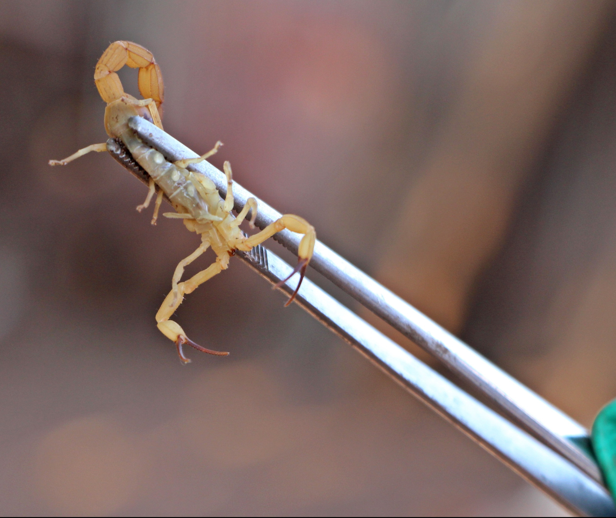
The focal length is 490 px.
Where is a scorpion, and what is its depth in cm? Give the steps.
Position in the image: (182, 186)
Endpoints: (103, 53), (226, 354)
Size in pixels = √((226 − 103)² + (354 − 53)²) = 325 px
Actual size ≈ 5.0 cm
Depth = focal length × actual size ÷ size in pixels = 490 × 5.0 ÷ 325 = 7.5 cm
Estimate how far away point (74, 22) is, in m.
0.10
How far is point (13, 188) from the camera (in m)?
0.10
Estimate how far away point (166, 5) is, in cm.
10.4
